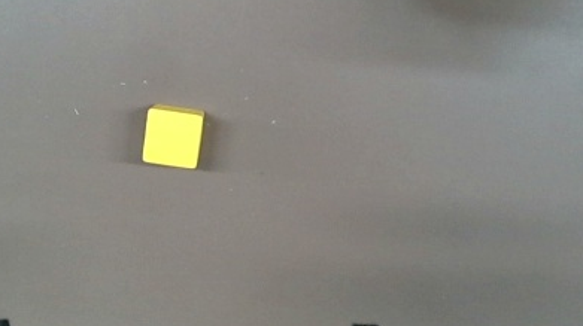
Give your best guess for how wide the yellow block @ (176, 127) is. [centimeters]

5.1 centimeters, roughly.

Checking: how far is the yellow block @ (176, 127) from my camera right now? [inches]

Approximately 20.4 inches.

